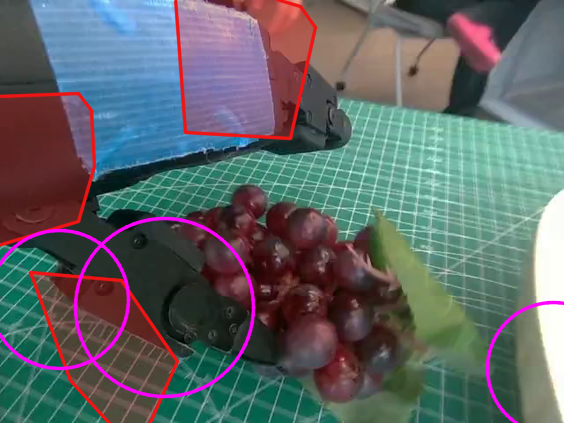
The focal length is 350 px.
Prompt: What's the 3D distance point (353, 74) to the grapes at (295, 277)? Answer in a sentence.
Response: Measured in 3D, the distance from point (353, 74) to the grapes at (295, 277) is 81.4 in.

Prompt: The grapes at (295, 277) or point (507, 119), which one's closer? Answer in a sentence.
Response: Of the two, point (507, 119) and the grapes at (295, 277), the one nearest the camera is the grapes at (295, 277).

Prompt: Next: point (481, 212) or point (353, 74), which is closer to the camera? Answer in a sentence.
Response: Of point (481, 212) and point (353, 74), nearest the camera position is point (481, 212).

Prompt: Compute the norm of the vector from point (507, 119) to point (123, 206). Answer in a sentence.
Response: The 3D distance between point (507, 119) and point (123, 206) comes to 79.6 in.

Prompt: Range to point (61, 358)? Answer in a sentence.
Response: The picture puts point (61, 358) at a depth of 6.2 in.

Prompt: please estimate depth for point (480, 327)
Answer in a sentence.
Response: The camera sees point (480, 327) at a depth of 6.7 in.

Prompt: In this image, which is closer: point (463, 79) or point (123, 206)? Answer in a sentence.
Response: Comparing point (463, 79) and point (123, 206), the smaller distance from the camera belongs to point (123, 206).

